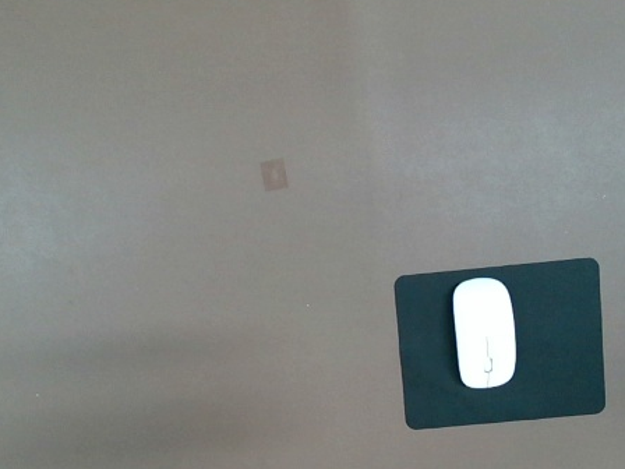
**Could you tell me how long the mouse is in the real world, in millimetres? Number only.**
112

